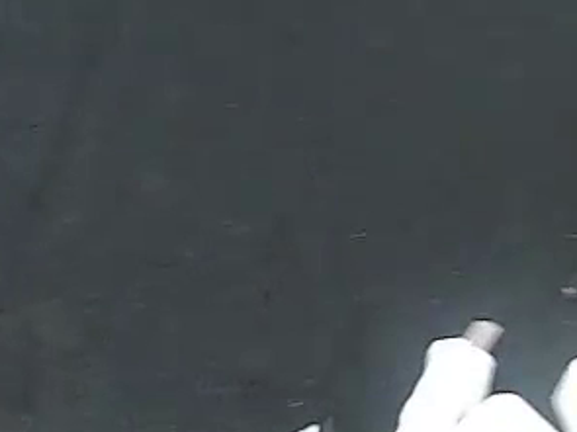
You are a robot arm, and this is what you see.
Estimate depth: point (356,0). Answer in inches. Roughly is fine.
Approximately 13 in.
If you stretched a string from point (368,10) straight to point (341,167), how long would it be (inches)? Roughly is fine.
Approximately 3 in.
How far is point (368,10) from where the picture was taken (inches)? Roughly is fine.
Approximately 13 in.
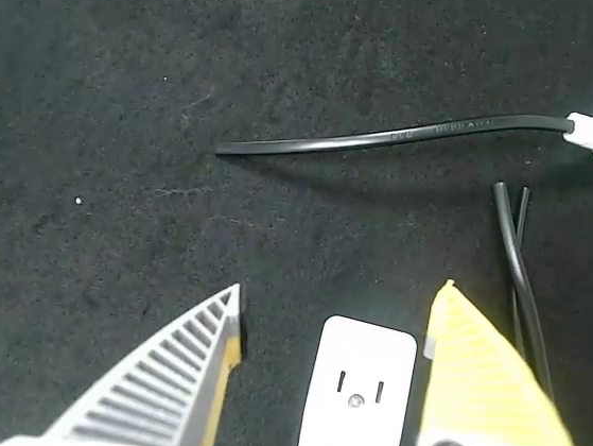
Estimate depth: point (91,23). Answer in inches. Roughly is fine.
Approximately 7 in.
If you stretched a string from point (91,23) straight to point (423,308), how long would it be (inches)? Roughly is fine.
Approximately 7 in.
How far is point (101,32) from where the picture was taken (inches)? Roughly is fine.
Approximately 7 in.
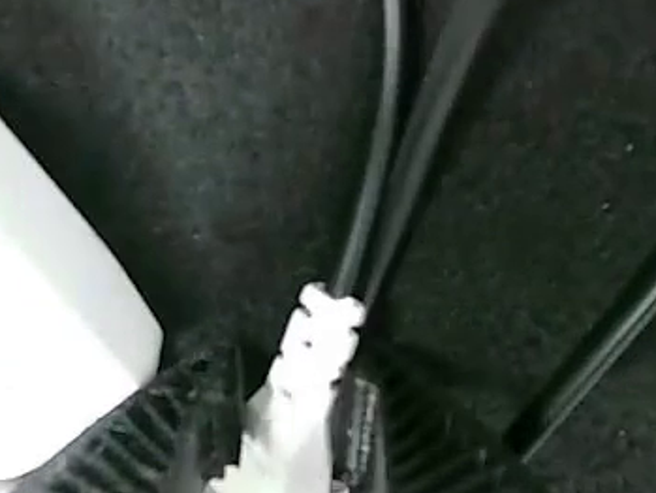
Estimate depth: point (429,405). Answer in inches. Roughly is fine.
Approximately 4 in.
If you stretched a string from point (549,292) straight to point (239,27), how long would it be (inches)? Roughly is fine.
Approximately 2 in.
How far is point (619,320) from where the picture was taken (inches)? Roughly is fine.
Approximately 5 in.
